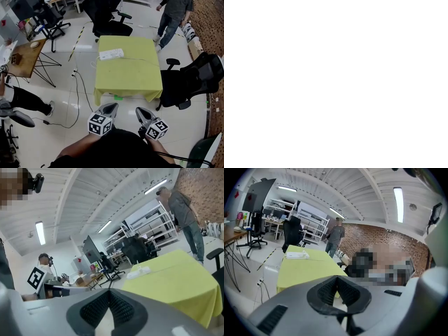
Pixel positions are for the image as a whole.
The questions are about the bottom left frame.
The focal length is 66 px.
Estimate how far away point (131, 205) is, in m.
3.187
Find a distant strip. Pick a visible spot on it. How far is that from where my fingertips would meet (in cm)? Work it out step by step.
Where the fingertips would meet: pixel (106, 286), depth ≈ 10.7 cm
Distant strip: pixel (139, 271), depth ≈ 53.0 cm
Ahead = object depth - fingertip depth = 53.0 - 10.7 = 42.3 cm
Right of the fingertips ≈ 25.7 cm
Down from the fingertips ≈ 8.7 cm
Total distance = sqrt(ahead^2 + right^2 + down^2) = sqrt(42.3^2 + 25.7^2 + 8.7^2) = 50.3 cm
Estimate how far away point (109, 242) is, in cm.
494.2
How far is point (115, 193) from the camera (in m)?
1.805
